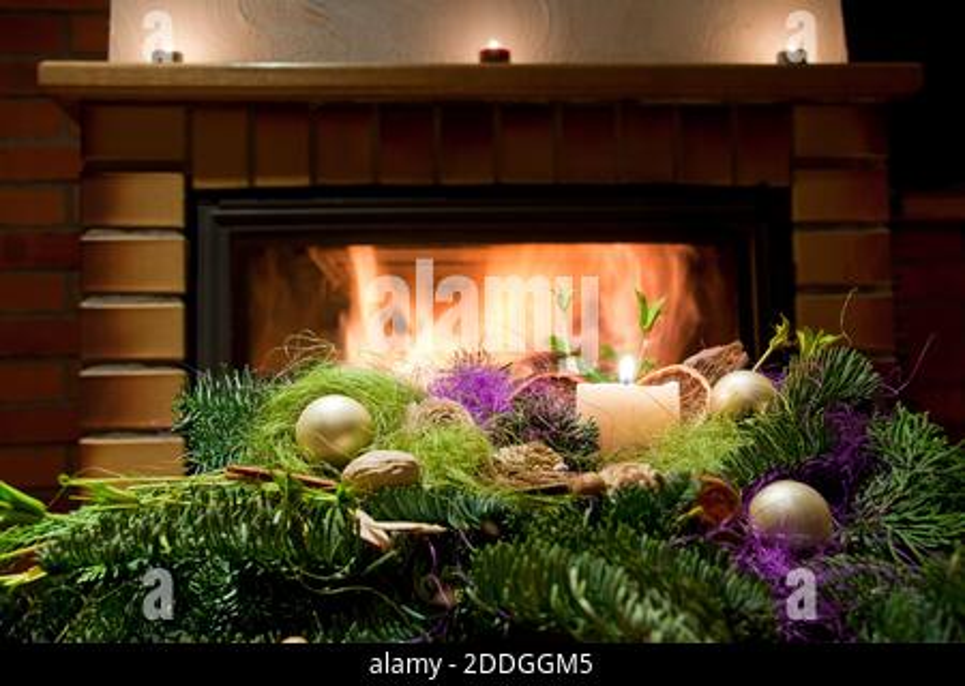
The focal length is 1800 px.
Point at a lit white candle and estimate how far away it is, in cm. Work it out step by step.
Position in the image: (629, 410)
Endpoints: (577, 408), (678, 410)
Size in the image = √((678 - 577)² + (410 - 408)²) = 101 px
Actual size ≈ 6.0 cm
Depth = focal length · actual size / size in the image = 1800 · 6.0 / 101 = 106.9 cm
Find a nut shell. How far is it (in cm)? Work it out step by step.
Position in the image: (382, 470)
Endpoints: (342, 474), (419, 468)
Size in the image = √((419 - 342)² + (474 - 468)²) = 77 px
Actual size ≈ 4.1 cm
Depth = focal length · actual size / size in the image = 1800 · 4.1 / 77 = 95.8 cm
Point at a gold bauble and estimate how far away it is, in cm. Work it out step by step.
Position in the image: (792, 515)
Endpoints: (751, 500), (833, 530)
Size in the image = √((833 - 751)² + (530 - 500)²) = 87 px
Actual size ≈ 4.5 cm
Depth = focal length · actual size / size in the image = 1800 · 4.5 / 87 = 93.1 cm
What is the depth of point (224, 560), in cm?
91.8
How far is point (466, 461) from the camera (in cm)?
99.7
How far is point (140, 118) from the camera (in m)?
1.58
